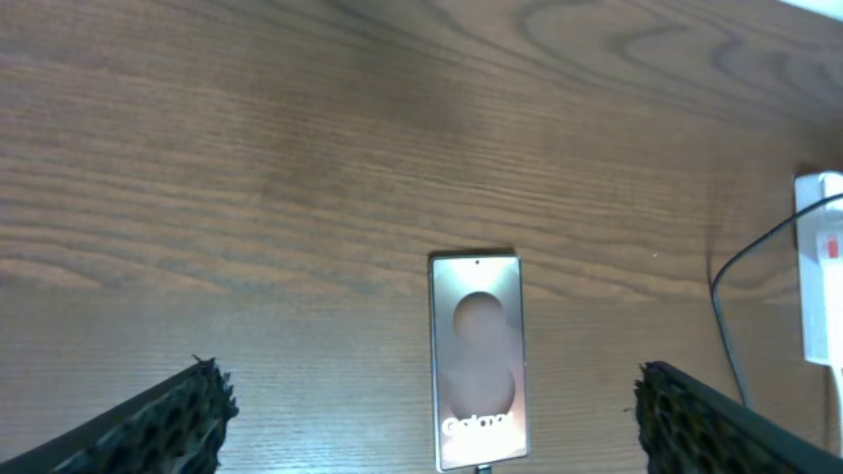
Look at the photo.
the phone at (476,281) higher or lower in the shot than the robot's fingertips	Higher
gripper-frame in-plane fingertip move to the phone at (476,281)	Right: 4 cm, down: 11 cm
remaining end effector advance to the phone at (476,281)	22 cm
